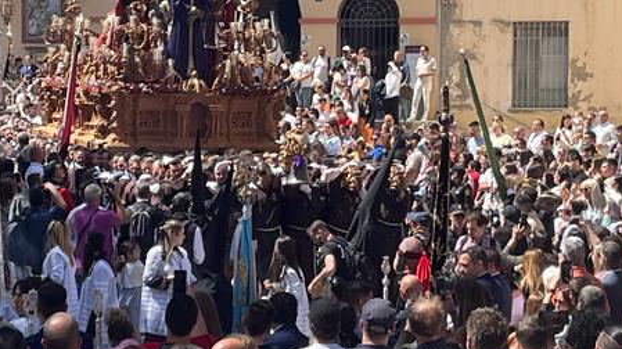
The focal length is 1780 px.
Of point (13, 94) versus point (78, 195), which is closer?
point (78, 195)

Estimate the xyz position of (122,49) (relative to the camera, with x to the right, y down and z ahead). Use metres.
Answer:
(-2.75, -1.83, 25.88)

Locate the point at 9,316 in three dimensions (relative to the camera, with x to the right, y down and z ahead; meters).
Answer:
(-2.07, 0.98, 12.16)

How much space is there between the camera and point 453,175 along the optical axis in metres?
22.2

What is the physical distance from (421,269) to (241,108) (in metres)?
12.4

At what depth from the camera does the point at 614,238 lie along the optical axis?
13923 mm

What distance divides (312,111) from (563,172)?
22.3 ft

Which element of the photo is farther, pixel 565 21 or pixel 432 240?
pixel 565 21

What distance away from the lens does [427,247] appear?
51.0 ft

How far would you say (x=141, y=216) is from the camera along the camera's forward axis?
53.6ft

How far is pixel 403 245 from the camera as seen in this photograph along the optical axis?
1353 centimetres

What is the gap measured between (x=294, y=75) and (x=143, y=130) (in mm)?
6616

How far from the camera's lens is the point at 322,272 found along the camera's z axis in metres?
14.4

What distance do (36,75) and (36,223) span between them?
15.7 m

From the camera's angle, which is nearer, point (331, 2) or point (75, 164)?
point (75, 164)

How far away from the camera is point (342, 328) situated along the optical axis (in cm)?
900

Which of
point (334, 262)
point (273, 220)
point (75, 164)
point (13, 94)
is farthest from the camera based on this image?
point (13, 94)

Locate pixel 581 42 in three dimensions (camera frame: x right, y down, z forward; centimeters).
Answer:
(536, -263, 3546)

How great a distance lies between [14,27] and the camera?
38.8 m

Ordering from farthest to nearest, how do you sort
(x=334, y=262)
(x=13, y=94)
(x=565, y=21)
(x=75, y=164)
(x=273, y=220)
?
1. (x=565, y=21)
2. (x=13, y=94)
3. (x=75, y=164)
4. (x=273, y=220)
5. (x=334, y=262)

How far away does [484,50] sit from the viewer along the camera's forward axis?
3572cm

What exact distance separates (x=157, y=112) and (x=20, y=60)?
35.1 ft

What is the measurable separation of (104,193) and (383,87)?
15.4m
